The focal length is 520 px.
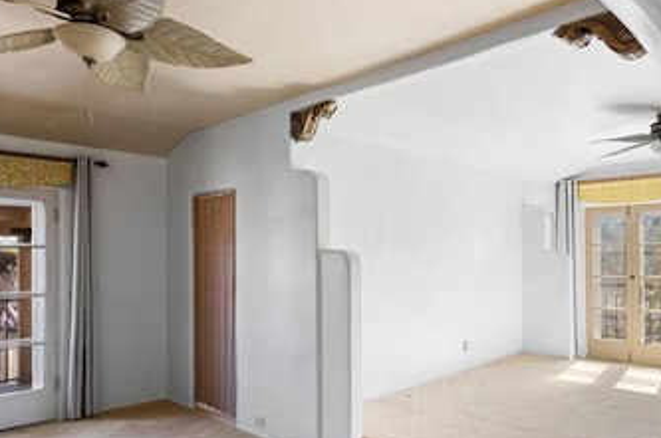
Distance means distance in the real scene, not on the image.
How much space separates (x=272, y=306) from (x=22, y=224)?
2.51 metres

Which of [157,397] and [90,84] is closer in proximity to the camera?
[90,84]

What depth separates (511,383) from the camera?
5.03 meters

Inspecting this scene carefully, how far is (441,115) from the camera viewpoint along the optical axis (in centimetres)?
433

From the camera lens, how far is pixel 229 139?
4.75 meters

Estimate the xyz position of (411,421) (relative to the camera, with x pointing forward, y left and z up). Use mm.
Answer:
(3911, -646, -1585)

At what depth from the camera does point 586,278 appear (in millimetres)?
6712

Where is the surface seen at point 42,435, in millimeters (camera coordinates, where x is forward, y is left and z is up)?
(4440, 2408, -1843)

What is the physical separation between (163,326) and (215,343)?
0.96m

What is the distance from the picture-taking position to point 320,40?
118 inches

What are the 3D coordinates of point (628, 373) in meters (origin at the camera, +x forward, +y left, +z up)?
(5.46, -3.32, -1.73)

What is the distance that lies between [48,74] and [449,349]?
431cm

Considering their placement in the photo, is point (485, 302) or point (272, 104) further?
point (485, 302)

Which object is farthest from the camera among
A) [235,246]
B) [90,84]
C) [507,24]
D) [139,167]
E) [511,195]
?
[511,195]

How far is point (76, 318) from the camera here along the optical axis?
16.1ft

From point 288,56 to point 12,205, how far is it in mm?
3172

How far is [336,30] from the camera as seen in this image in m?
2.86

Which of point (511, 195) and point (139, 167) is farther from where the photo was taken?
point (511, 195)

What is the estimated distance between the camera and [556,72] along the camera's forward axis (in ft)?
11.1

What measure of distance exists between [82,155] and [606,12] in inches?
181

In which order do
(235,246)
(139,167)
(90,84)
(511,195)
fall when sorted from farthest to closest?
(511,195)
(139,167)
(235,246)
(90,84)

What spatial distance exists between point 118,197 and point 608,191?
5.72m

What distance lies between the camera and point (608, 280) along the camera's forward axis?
21.6 feet
